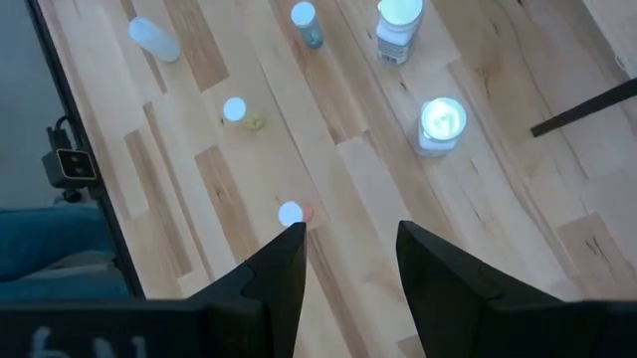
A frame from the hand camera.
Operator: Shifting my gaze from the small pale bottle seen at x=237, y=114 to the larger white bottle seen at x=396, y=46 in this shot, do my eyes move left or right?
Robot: right
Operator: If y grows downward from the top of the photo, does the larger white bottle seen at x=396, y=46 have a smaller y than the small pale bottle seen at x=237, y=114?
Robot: yes
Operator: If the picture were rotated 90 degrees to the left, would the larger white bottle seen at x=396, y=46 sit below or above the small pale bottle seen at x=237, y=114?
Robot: above
